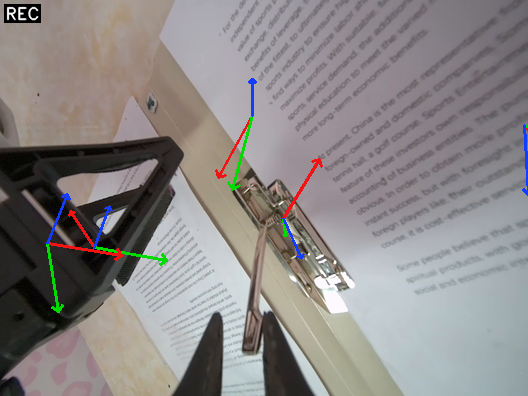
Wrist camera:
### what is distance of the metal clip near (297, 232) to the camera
Depth: 5.5 in.

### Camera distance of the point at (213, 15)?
Roughly 5.1 in from the viewpoint.

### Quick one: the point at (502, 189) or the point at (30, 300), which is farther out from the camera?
The more distant is the point at (502, 189).

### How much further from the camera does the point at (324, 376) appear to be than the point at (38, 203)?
Approximately 3.4 in.

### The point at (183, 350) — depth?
It's about 9.8 in away.

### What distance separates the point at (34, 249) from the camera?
2.8 in.

